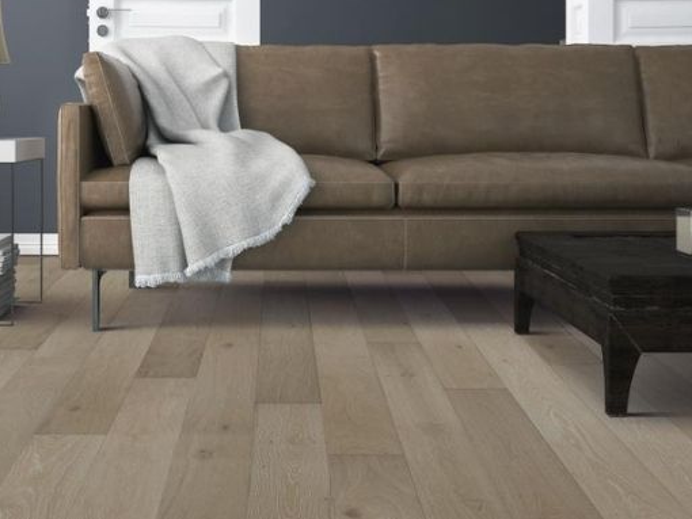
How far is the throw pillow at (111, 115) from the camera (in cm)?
340.4
